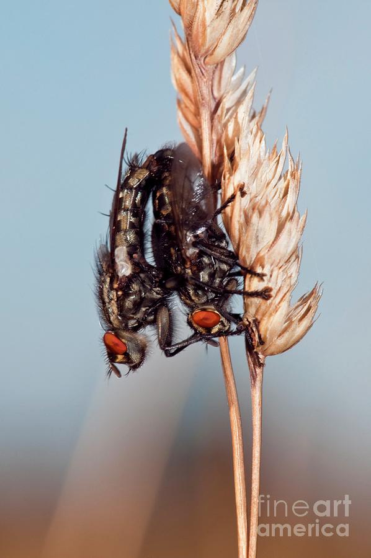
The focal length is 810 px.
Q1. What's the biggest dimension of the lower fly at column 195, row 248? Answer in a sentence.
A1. The longest measurement of the lower fly at column 195, row 248 is around 0.4 in.

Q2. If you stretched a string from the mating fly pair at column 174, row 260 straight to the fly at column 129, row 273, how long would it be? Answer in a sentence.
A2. The actual distance between the mating fly pair at column 174, row 260 and the fly at column 129, row 273 is close to 0.1 in.

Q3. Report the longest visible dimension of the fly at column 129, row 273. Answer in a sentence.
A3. The estimated length of the fly at column 129, row 273 is 0.5 in.

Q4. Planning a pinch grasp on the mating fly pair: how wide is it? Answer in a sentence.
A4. The breadth of the mating fly pair is about 0.3 in.

